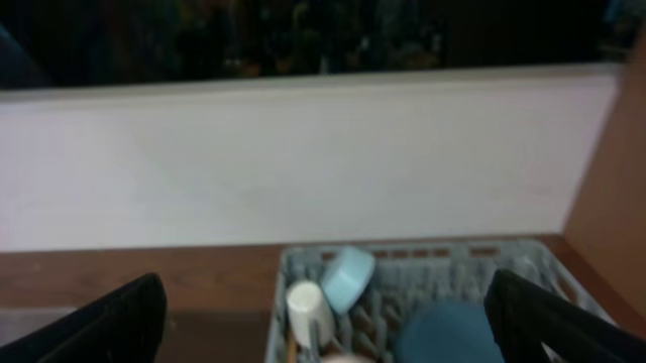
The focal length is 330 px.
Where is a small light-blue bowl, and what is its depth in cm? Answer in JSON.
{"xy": [350, 270], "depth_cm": 55.3}
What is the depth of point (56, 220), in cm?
77.2
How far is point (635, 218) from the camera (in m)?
0.592
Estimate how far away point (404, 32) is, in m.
0.623
